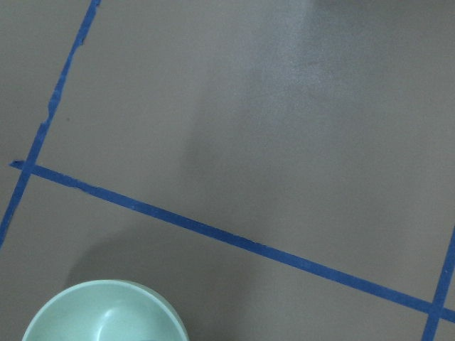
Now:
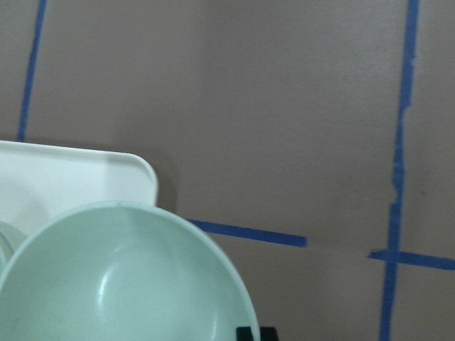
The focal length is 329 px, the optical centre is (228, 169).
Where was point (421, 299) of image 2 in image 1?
[39, 207]
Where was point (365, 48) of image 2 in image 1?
out of view
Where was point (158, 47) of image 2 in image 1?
out of view
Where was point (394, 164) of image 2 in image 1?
[54, 91]
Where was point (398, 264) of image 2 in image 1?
[31, 175]
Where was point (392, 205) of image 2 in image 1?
[41, 125]
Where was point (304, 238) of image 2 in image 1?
out of view
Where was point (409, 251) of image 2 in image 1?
[42, 165]
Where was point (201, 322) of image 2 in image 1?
out of view
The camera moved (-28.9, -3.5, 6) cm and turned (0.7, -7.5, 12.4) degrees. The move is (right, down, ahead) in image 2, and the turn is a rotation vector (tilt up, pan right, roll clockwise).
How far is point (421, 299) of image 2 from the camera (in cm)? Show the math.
Match in image 1: (39, 207)
Lens distortion: small
With the camera's turn undone = (39, 207) rotated by (-0.7, 7.5, -12.4) degrees = (104, 242)
Disparity in x = 104 - 421 = -317 px
Pixels from centre = 104 - 228 = -124 px
Depth = (focal length × move right - pixels from centre × move ahead) / disparity = (329 × (-28.9) - (-124) × 6) / (-317) = (-9508.1 - (-744)) / (-317) = -8764.1 / (-317) = 27.6 cm
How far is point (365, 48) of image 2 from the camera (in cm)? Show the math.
Match in image 1: out of view, so can't triangulate
Depth ≈ 30.5 cm
